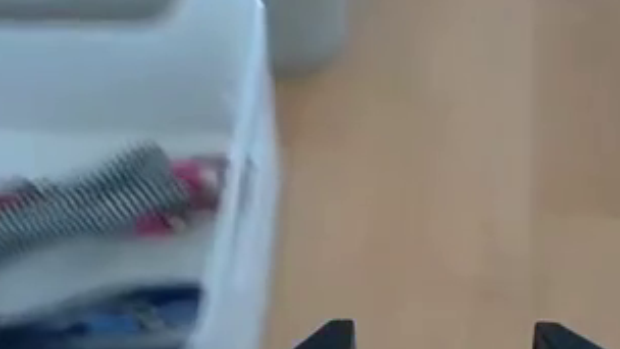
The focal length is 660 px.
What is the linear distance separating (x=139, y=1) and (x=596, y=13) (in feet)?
0.639

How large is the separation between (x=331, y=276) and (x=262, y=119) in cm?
6.5

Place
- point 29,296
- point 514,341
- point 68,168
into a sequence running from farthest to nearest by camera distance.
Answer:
point 68,168
point 29,296
point 514,341

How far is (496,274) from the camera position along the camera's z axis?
230 mm

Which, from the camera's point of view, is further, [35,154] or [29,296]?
[35,154]

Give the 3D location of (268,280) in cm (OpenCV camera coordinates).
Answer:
(-1.5, 3.9, 23.9)

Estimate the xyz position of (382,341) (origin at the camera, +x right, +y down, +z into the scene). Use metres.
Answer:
(0.025, 0.058, 0.222)

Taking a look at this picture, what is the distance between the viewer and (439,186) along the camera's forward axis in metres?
0.253

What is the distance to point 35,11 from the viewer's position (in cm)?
24.9

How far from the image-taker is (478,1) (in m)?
0.305

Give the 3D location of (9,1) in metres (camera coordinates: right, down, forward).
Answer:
(-0.104, -0.060, 0.249)

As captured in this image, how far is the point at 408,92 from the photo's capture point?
11.04 inches

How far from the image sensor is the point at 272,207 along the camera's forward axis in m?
0.239

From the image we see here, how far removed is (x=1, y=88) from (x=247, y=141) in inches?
5.05

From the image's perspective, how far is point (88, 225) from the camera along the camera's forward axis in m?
0.229

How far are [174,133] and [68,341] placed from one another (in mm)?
91

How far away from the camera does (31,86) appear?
0.263m

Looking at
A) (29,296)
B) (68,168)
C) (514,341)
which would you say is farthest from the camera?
(68,168)

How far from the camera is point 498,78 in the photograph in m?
0.279

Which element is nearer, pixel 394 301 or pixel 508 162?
pixel 394 301

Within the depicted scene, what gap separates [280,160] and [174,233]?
0.166 ft

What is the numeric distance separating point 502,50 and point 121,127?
0.535 ft

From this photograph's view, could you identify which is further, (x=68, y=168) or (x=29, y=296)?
(x=68, y=168)
